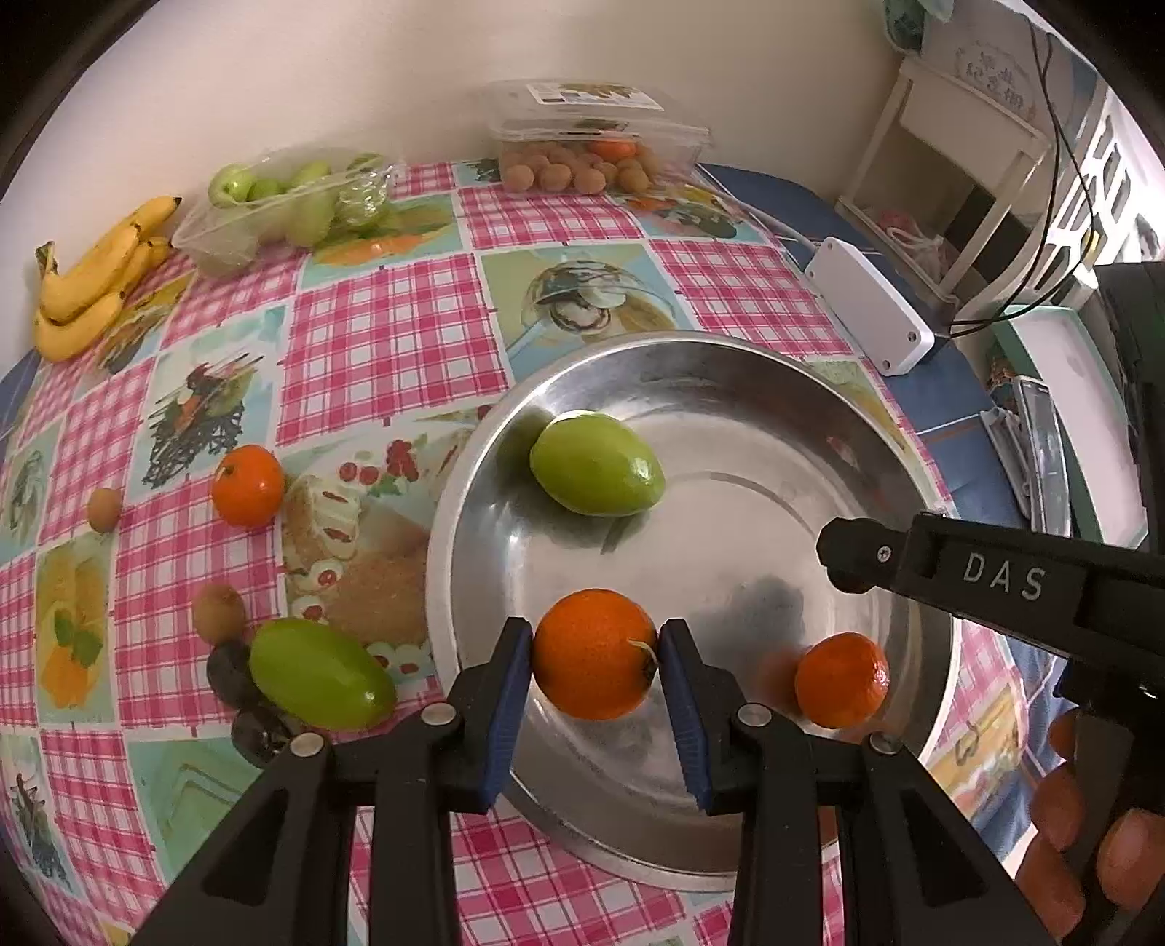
Determine the physical width of the green fruit seen at (588,458).
A) 8.0 centimetres
B) 12.3 centimetres
C) 5.1 centimetres
D) 19.2 centimetres
Answer: C
How far into the scene is the round metal bowl, counting from the camera?
A) 21.8 centimetres
B) 13.8 centimetres
Answer: A
Which is nearer to the camera, would you say: the large orange seen at (592,658) or the green fruit seen at (588,458)?
A) the green fruit
B) the large orange
Answer: B
